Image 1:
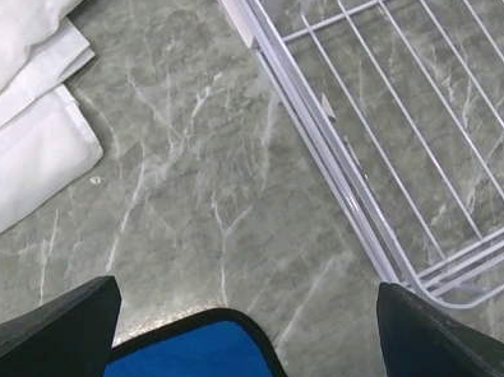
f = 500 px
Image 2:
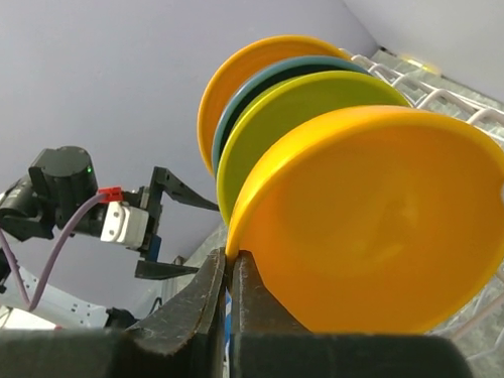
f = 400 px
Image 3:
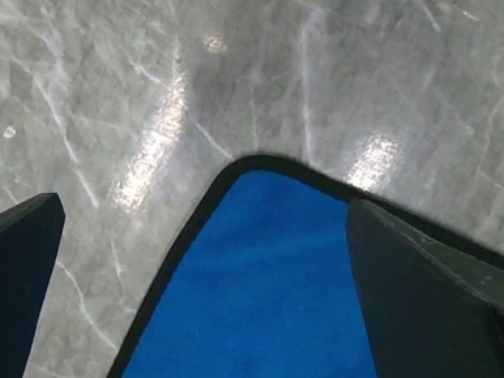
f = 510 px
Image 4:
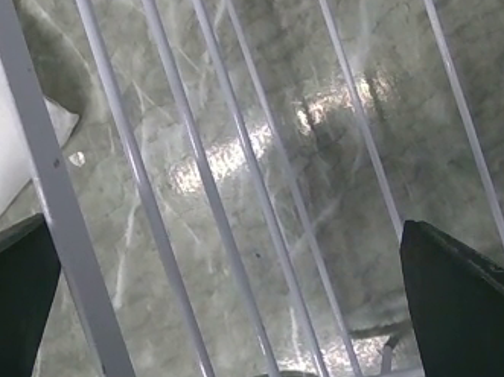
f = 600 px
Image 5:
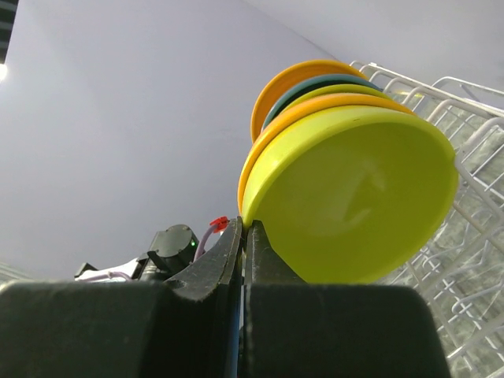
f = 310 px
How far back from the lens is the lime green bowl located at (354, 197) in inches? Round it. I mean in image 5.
7 inches
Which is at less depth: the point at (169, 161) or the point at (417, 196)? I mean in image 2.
the point at (417, 196)
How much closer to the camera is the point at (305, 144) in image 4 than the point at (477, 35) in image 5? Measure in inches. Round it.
5 inches
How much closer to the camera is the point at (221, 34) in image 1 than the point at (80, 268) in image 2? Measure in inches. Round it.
27 inches
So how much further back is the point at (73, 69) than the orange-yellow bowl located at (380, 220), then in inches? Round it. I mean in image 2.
25 inches
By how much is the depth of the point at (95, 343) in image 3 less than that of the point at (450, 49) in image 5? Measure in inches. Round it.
4 inches
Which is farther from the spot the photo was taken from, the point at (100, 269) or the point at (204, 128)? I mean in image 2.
the point at (100, 269)
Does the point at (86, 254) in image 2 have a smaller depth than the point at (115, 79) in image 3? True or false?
false
